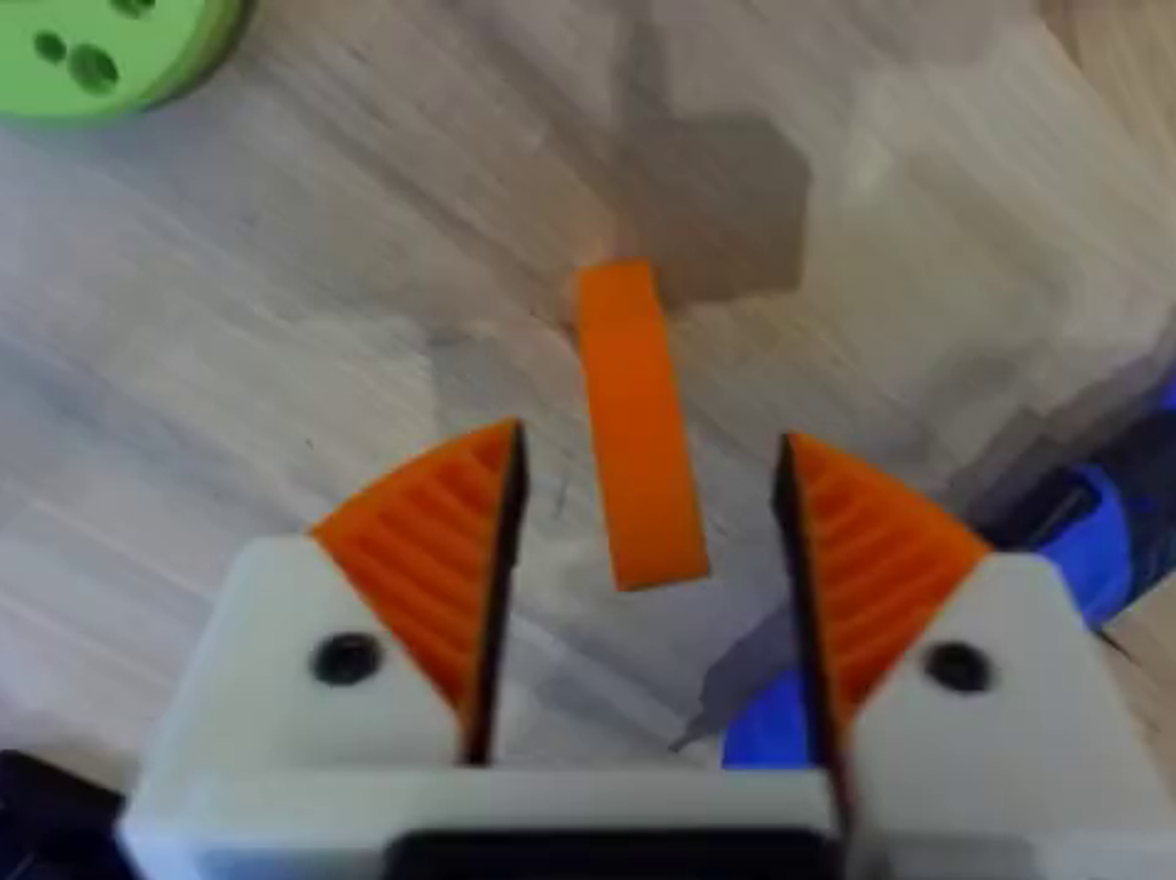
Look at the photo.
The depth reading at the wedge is 19.1 cm.
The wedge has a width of 1.9 cm.
